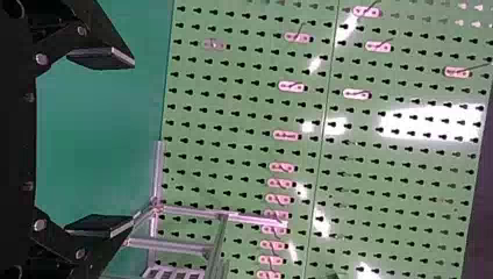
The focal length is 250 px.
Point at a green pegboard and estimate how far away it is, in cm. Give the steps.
Location: (384, 154)
Endpoints: (164, 139), (479, 139)
Size in pixels = 479 − 164 = 315 px
True size ≈ 98.7 cm
Depth = focal length × true size / size in pixels = 250 × 98.7 / 315 = 78.3 cm
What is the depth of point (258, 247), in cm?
79.0
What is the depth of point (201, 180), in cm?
78.0
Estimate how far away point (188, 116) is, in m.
0.770
